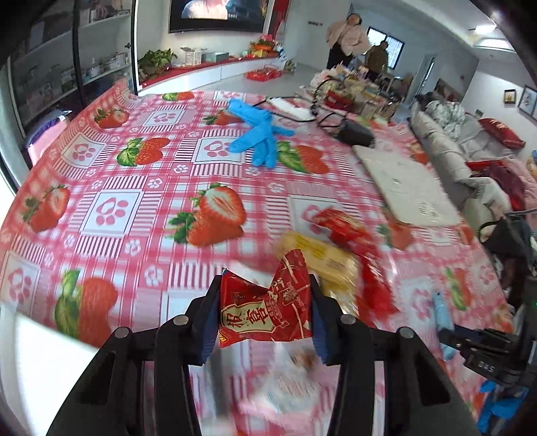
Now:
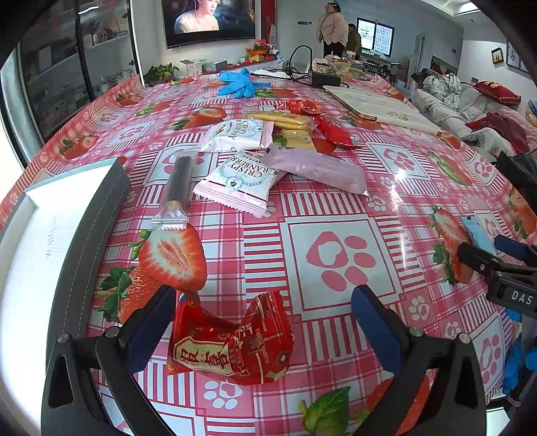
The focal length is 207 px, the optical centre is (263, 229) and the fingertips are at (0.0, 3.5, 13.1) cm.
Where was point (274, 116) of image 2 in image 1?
[320, 266]
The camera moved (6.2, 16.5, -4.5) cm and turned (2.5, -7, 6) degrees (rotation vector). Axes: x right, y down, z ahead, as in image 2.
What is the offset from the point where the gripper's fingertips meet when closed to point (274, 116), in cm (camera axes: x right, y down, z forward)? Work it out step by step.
Match in image 1: (320, 266)
Lens distortion: too large to triangulate
Estimated depth ≈ 21.6 cm
Right of the camera ≈ 1.2 cm
Down from the camera ≈ -13.2 cm
From the fingertips = (right, down, depth) - fingertips = (1.2, -13.2, 21.6) - (0.0, 3.5, 13.1) = (1.2, -16.7, 8.5) cm
Would the fingertips close on that exact spot? no
